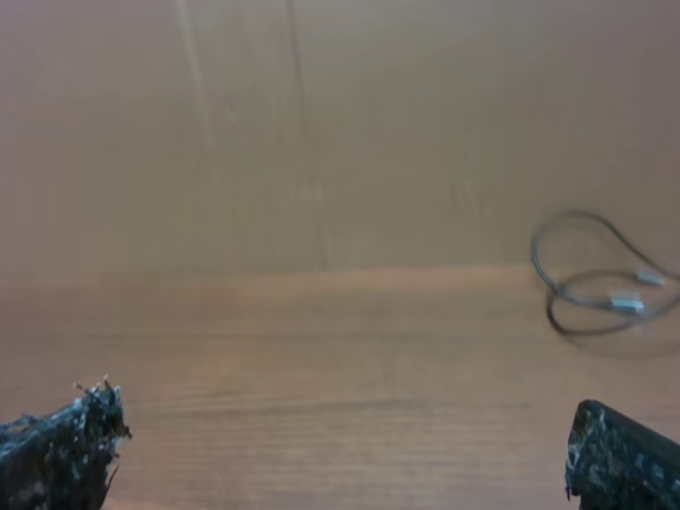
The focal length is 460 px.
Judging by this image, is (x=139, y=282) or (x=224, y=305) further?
(x=139, y=282)

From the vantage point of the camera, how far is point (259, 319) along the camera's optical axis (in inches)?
21.51

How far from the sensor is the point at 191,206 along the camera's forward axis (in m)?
0.66

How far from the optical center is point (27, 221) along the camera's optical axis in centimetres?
73.5

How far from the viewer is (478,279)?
22.28 inches

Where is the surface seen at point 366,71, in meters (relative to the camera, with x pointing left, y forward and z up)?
(-0.031, 0.537, 0.215)

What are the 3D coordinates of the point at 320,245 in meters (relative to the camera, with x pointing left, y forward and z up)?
(0.026, 0.643, 0.013)

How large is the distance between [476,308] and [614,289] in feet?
0.51

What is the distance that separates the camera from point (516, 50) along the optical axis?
0.49m

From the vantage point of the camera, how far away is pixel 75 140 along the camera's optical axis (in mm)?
656

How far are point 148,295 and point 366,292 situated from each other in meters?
0.31

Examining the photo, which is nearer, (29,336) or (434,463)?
(434,463)

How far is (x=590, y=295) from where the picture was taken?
0.50m

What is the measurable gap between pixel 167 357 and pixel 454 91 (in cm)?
43.6

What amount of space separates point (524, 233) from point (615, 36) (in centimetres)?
23.4

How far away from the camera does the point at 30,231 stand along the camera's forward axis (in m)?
0.74

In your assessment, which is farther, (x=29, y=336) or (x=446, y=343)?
(x=29, y=336)
